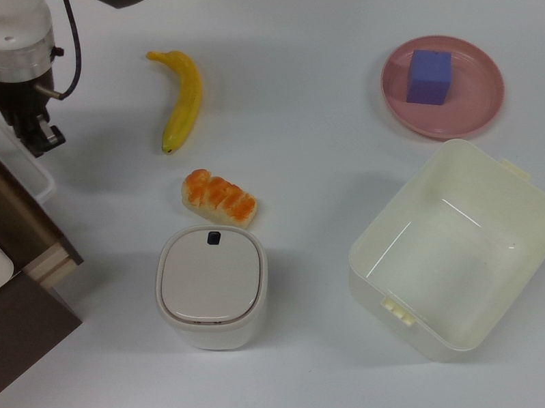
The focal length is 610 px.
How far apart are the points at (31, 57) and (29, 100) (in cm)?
7.1
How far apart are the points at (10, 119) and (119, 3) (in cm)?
22.4
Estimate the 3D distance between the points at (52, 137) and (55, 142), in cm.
0.7
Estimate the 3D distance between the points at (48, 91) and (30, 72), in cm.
5.7
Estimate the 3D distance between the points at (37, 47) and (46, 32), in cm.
1.8
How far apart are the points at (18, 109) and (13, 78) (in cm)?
5.7
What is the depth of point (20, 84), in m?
0.651
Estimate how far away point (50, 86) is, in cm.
68.7
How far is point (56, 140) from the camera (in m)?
0.720
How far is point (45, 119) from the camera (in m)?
0.711
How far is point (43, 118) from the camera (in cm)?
70.9
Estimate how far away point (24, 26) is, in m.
0.586
